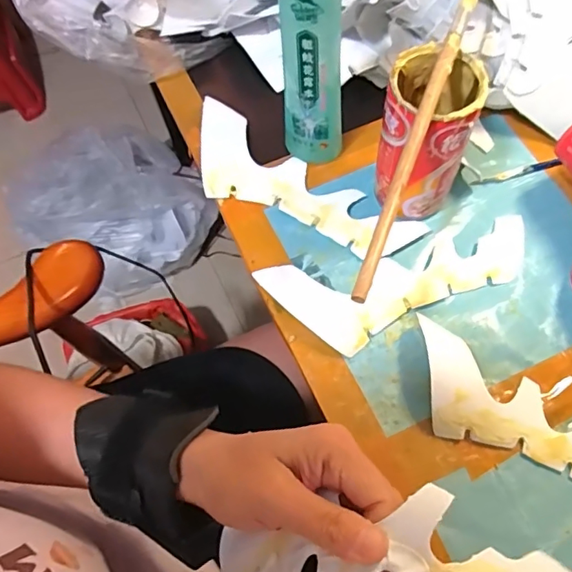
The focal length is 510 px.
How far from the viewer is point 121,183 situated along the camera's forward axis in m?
1.203

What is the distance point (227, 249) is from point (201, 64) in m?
0.818

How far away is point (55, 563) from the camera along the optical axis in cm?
23.5

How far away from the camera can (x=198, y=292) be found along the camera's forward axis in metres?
1.300

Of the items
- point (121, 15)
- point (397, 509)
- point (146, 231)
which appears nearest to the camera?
point (397, 509)

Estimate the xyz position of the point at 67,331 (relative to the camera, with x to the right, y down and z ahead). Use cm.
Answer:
(-22.9, 5.2, 58.0)

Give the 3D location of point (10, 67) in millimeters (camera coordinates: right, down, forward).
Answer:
(-636, -505, 1360)

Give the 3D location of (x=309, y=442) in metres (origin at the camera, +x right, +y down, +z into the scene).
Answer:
(0.012, 0.078, 0.246)

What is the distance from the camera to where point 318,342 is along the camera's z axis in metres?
0.399

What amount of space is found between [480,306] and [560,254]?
8.6 cm

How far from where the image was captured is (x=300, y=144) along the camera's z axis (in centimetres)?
46.0

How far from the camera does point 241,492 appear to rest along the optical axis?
0.235m

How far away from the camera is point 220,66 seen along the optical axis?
0.536 m

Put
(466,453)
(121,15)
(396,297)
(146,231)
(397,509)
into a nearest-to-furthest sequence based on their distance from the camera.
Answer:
(397,509) → (466,453) → (396,297) → (121,15) → (146,231)

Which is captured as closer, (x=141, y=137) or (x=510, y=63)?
(x=510, y=63)

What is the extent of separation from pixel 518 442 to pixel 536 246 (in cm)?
16.6

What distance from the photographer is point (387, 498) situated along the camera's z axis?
23.2 cm

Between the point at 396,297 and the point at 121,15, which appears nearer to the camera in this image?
the point at 396,297

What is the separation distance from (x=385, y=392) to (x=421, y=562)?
0.168 meters

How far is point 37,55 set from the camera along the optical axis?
1566 millimetres

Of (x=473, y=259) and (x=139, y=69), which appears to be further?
(x=139, y=69)

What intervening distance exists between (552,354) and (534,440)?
72mm

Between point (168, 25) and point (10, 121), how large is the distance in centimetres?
111.9
